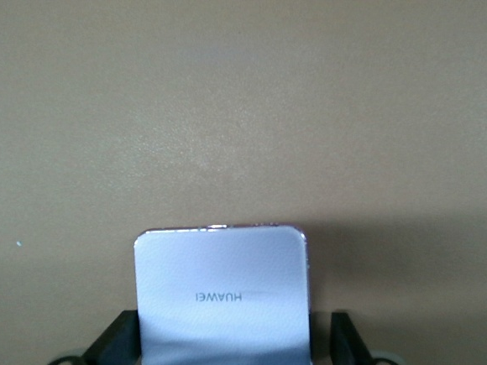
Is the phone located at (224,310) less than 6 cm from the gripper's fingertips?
yes

